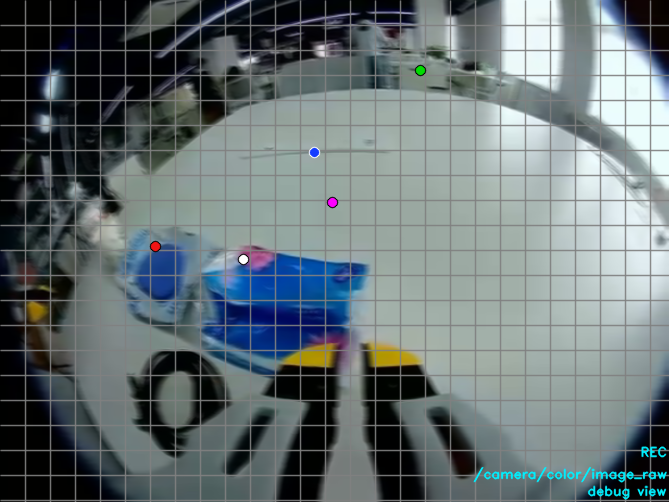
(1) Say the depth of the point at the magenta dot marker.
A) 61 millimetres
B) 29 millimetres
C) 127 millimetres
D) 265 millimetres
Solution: D
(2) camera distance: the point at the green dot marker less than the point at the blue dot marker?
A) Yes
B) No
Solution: B
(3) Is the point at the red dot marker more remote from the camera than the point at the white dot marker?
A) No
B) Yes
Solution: B
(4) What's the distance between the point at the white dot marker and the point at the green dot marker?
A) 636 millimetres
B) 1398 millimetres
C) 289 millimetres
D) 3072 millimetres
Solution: D
